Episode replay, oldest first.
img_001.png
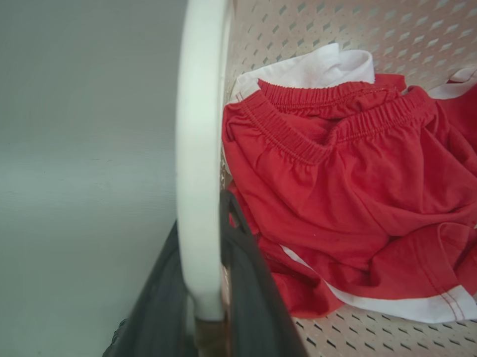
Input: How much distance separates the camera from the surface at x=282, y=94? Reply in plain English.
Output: Close to 19.4 centimeters.
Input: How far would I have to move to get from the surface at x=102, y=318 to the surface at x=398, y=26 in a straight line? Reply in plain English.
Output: Looks like 35.0 centimeters.
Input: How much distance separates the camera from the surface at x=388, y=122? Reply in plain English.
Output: I'd say 18.4 centimeters.
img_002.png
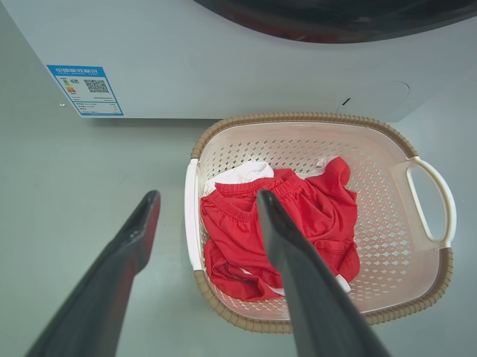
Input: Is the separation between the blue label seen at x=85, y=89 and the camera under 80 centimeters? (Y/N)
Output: Y.
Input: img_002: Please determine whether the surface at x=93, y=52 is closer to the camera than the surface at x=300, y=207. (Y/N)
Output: Y.
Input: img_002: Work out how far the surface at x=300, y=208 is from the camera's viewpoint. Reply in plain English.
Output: Somewhere near 37.2 centimeters.
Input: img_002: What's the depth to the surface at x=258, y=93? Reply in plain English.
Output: I'd estimate 39.5 centimeters.
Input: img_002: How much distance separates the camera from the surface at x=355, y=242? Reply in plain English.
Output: That's 41.0 centimeters.
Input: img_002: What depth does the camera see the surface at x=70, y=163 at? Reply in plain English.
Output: It's about 38.6 centimeters away.
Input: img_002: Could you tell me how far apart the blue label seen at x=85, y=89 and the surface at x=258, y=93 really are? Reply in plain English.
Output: roughly 26.0 centimeters
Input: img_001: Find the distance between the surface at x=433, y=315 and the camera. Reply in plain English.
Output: Maybe 18.0 centimeters.
